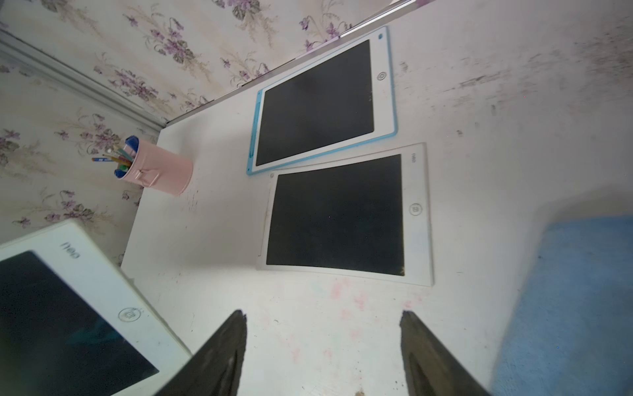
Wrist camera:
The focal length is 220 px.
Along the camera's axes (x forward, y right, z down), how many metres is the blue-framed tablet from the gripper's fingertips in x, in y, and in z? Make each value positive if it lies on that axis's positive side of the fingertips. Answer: (0.276, 0.014, -0.185)
